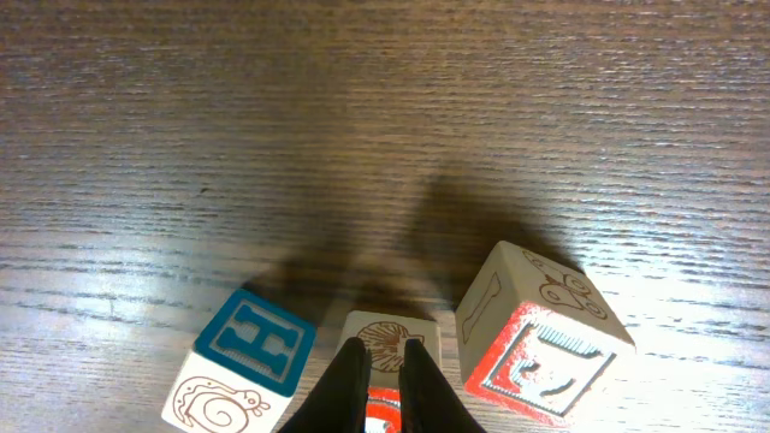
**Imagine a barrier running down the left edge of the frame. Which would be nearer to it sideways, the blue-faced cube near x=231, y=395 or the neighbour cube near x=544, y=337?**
The blue-faced cube.

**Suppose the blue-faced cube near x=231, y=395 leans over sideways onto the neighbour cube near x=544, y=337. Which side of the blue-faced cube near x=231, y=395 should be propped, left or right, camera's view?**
Right.

